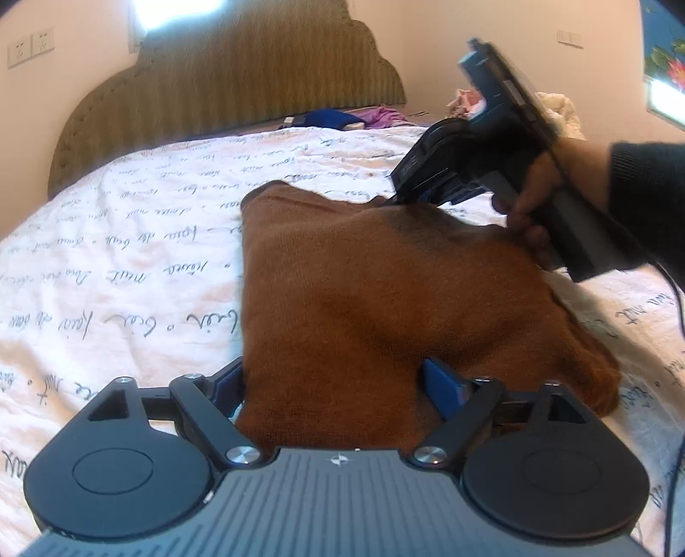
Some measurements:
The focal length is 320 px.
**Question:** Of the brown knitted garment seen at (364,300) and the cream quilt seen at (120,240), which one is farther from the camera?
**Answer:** cream quilt

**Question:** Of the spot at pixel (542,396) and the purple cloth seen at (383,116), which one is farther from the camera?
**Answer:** purple cloth seen at (383,116)

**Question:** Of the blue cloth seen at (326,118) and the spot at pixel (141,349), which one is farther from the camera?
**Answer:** blue cloth seen at (326,118)

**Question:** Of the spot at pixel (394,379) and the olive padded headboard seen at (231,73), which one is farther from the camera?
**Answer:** olive padded headboard seen at (231,73)

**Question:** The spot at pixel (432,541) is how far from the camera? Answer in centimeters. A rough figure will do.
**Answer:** 4

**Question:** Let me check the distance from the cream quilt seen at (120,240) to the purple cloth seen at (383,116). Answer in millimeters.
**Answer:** 952

